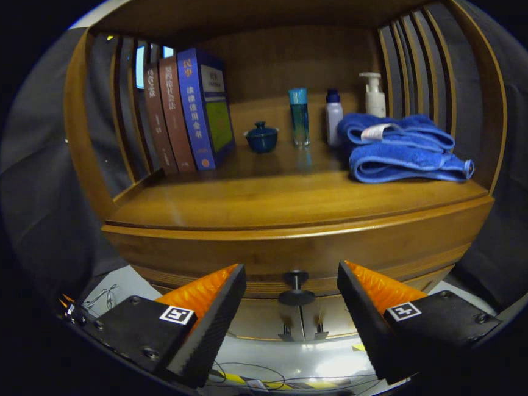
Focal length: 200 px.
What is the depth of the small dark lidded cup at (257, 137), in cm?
39.4
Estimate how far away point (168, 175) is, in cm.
33.6
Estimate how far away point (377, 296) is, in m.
0.086
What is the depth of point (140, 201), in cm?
23.9
